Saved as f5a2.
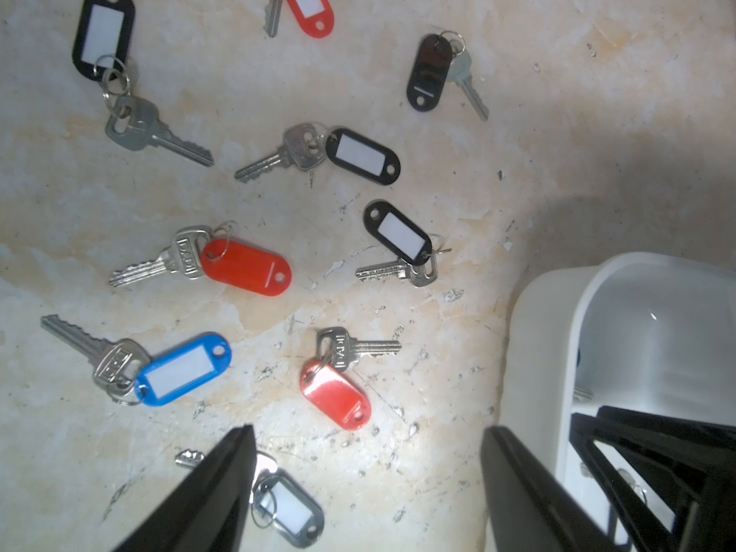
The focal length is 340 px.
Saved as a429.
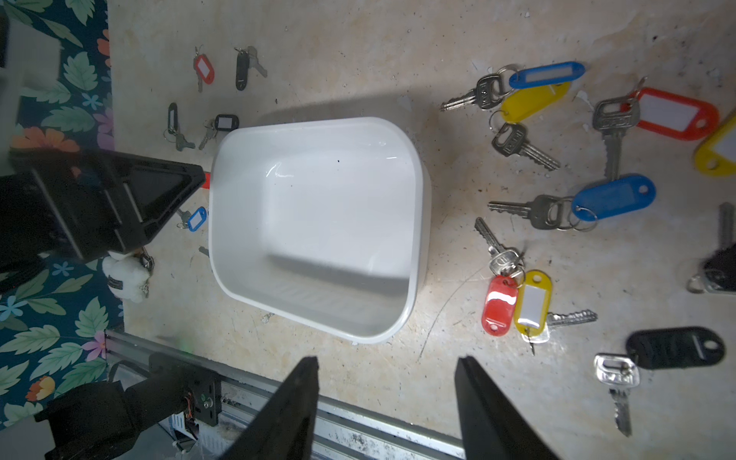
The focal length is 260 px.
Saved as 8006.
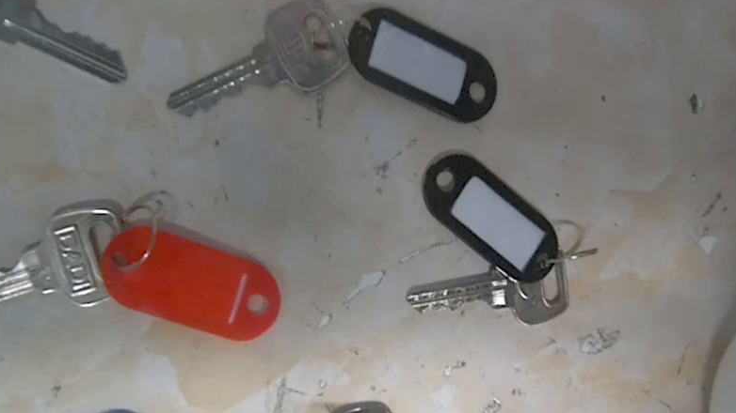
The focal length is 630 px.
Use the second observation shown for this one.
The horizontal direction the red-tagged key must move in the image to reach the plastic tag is right.
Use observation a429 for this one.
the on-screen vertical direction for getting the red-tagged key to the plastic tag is up
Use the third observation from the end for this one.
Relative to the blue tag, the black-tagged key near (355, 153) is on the right in the image.
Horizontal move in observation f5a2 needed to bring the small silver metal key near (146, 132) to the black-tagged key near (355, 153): right.
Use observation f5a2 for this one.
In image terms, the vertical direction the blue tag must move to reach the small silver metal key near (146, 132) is up.
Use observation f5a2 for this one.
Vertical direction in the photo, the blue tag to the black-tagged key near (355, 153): up.
